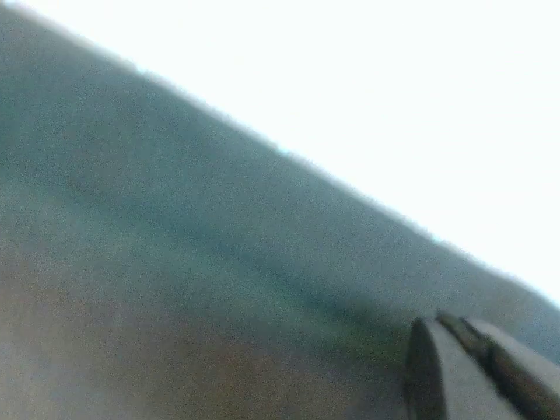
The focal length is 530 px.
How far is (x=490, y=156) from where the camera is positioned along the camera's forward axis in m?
0.16

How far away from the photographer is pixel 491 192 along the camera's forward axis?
0.516ft

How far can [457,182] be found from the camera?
15.8 centimetres

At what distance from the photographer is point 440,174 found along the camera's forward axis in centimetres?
15.8

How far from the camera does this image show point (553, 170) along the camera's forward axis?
0.518ft

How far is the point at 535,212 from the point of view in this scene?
0.516ft

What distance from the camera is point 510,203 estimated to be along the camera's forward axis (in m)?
0.16

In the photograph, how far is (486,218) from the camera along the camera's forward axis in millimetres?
157

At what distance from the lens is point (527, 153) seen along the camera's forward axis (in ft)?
0.52
